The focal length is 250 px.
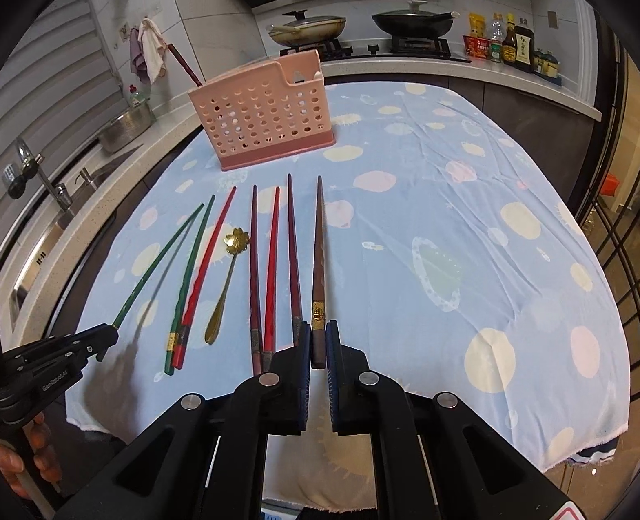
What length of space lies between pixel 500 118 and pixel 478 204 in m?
0.680

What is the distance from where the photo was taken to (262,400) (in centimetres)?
6.2

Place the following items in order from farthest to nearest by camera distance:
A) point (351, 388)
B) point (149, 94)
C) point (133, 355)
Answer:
point (149, 94) > point (133, 355) > point (351, 388)

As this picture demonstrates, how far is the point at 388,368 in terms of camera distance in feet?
0.495

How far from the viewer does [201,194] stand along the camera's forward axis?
33.5cm

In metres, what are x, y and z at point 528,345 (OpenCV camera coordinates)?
(0.155, 0.062, 0.132)

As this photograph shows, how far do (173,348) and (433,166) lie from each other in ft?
1.123

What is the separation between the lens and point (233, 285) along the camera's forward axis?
220mm

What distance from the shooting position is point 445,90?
464mm

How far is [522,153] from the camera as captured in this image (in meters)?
0.279

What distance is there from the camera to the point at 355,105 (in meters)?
0.449

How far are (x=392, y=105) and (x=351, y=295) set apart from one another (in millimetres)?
430

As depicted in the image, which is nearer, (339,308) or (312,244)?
(339,308)

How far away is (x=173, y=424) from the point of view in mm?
47

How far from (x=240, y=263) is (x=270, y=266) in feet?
0.113

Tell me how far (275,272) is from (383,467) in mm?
190

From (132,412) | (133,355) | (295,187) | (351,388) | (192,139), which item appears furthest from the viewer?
(192,139)

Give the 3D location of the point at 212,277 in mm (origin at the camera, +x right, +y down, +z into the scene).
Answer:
(-105, 16, 232)

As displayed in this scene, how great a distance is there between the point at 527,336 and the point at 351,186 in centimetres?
23.1

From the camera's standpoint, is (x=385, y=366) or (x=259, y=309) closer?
(x=385, y=366)

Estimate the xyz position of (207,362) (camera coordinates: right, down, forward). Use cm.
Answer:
(-9.0, 8.1, 17.6)

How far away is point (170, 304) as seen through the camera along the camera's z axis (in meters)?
0.220
